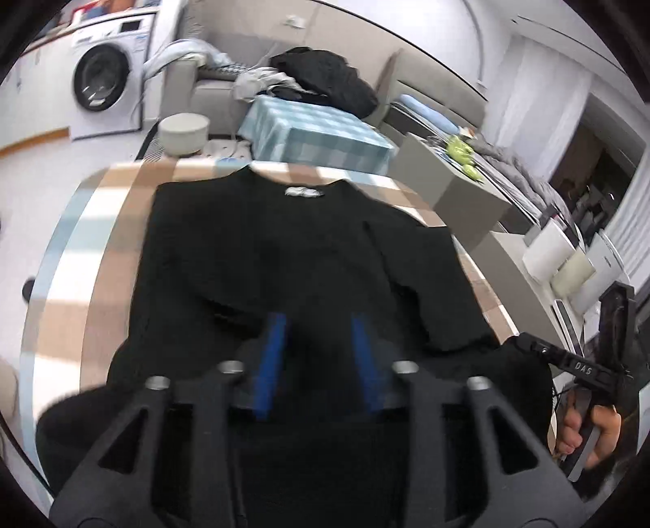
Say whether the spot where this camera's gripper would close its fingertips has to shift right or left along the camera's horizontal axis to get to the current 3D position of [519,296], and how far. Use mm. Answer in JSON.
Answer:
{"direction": "right", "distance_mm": 451}

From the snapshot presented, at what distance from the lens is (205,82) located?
51.55 inches

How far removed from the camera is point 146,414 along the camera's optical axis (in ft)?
0.183

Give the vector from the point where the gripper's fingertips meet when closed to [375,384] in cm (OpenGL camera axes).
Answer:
(2.1, -0.7, 5.5)

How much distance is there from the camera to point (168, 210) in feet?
0.936

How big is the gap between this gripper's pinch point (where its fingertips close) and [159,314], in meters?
0.152

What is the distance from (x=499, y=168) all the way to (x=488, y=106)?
5.891 feet

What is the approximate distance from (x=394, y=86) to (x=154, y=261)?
3.328 metres

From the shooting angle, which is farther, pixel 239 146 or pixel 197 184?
pixel 239 146

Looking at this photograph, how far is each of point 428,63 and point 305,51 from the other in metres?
1.779

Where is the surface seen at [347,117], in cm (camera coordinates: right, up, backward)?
(21.6, 91.0, -143.6)

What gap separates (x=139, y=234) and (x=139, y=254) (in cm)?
3.6

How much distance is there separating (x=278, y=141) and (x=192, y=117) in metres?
0.814

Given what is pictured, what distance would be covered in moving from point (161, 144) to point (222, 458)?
1625 mm

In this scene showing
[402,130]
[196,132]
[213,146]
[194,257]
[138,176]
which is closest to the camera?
[194,257]

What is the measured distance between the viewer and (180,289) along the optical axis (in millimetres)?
222

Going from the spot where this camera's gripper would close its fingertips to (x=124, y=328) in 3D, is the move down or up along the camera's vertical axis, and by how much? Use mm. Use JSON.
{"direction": "down", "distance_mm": 33}

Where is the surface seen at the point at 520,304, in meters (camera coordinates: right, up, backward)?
(0.445, -0.099, -0.399)

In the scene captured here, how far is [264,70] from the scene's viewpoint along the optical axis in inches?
51.60

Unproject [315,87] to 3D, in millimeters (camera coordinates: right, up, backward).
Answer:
(15, 1193, -1455)

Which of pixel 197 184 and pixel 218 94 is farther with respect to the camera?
pixel 218 94

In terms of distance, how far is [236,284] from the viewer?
24.9 centimetres

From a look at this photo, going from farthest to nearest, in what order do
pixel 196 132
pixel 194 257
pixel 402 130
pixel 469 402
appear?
pixel 402 130 > pixel 196 132 > pixel 194 257 > pixel 469 402

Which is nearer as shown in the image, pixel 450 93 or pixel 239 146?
pixel 239 146

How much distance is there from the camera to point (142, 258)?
22.8 centimetres

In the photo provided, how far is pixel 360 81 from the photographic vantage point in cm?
159.0

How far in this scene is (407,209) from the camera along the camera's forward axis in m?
0.527
